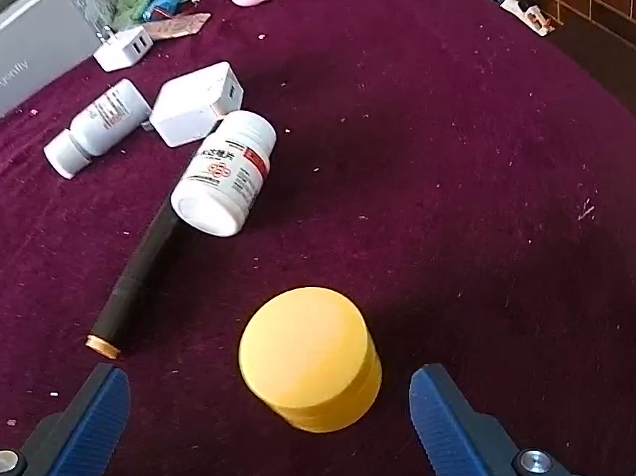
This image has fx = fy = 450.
Does moving the white pill bottle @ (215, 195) to where the grey box @ (58, 25) is mean moving it farther from the camera or closer to the camera?
=> farther
right or left: where does the white pill bottle have to go to get to the grey box @ (58, 25)?
=> left
Is the white pill bottle over 2 cm wide? (Y/N)
=> Y
Determine whether the white pill bottle is down or up from the grey box @ (58, 25) in the image.
=> down
